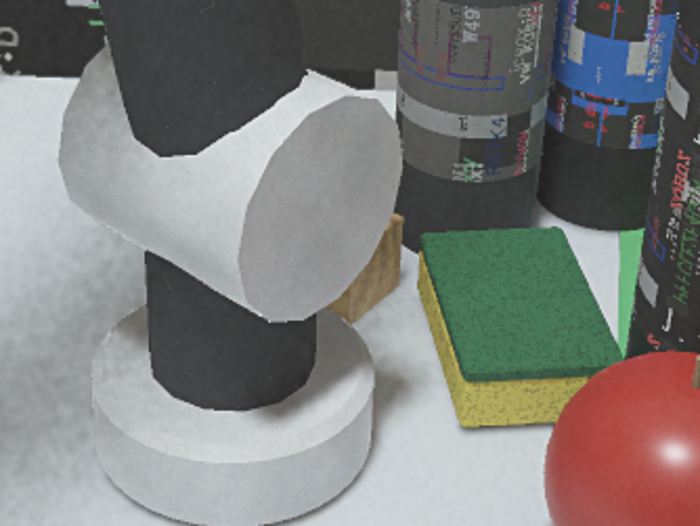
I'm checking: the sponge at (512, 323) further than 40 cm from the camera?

yes

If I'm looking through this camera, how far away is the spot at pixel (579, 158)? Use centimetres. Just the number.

63.6

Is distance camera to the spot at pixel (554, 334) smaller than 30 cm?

no

